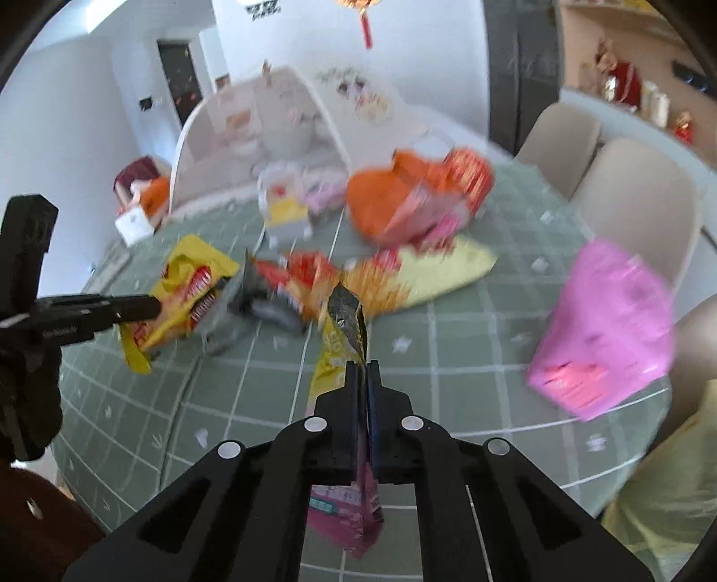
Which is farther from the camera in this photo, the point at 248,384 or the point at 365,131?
the point at 365,131

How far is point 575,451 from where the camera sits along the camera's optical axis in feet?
0.419

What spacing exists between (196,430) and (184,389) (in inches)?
1.72

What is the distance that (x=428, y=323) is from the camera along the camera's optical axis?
222 millimetres

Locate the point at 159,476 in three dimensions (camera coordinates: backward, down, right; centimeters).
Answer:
(-14.9, 14.6, -16.6)

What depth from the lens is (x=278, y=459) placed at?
0.061 m

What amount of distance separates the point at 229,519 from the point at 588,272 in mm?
186

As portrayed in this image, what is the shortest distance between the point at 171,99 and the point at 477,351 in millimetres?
3906

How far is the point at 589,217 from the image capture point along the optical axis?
585mm

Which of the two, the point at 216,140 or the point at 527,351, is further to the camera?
the point at 216,140

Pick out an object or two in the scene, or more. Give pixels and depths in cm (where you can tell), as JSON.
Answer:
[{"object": "round table", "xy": [448, 349], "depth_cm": 20.3}, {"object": "dark door", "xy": [177, 75]}, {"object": "red tasselled decoration", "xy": [365, 22]}]

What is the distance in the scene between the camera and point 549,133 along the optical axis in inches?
28.97

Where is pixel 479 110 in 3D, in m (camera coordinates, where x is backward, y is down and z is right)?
(-1.573, -1.426, 0.900)

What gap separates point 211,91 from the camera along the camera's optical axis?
9.231ft

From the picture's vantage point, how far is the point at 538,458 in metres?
0.134

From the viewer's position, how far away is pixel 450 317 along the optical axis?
22.2 cm

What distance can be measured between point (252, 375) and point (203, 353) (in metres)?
0.063

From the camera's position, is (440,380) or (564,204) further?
(564,204)
